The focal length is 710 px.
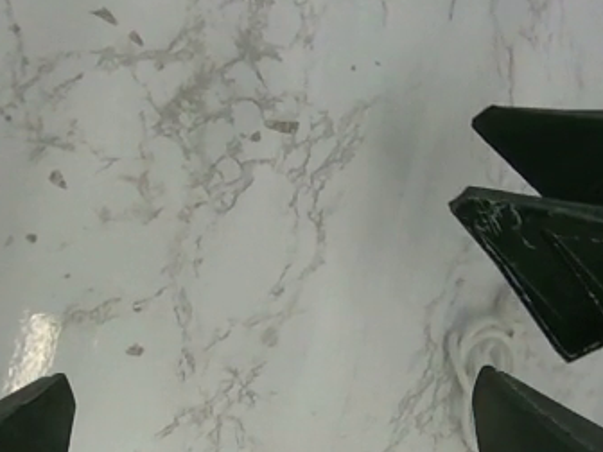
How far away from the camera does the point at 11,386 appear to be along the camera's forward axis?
1.167 ft

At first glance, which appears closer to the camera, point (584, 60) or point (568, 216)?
point (568, 216)

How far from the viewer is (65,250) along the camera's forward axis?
0.373 meters

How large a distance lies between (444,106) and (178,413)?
0.299m

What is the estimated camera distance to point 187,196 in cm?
41.6

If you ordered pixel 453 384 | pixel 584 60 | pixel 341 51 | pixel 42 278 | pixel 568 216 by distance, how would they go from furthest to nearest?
pixel 584 60 > pixel 453 384 > pixel 341 51 > pixel 42 278 > pixel 568 216

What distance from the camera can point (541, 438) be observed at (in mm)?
110

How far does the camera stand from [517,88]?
594 millimetres

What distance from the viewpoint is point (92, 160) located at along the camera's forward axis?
381mm

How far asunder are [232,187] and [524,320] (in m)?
0.314

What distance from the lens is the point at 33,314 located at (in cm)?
36.2

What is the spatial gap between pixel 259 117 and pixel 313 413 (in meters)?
0.200

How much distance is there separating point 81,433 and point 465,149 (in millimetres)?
353

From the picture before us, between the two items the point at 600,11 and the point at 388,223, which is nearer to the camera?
the point at 388,223

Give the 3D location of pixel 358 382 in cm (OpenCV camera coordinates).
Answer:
(4.0, 11.3, 49.8)

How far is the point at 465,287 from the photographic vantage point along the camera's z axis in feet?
1.848

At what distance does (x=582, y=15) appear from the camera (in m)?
0.643

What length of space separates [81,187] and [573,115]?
0.826 feet

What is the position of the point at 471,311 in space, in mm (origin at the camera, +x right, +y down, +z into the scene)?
(137, 69, 569)

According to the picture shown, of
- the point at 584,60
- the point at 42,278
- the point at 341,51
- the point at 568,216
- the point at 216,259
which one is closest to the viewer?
the point at 568,216

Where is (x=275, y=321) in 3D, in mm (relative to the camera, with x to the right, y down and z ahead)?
(-17, 63, 454)

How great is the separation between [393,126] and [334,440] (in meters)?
0.227

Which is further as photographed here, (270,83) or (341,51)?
(341,51)
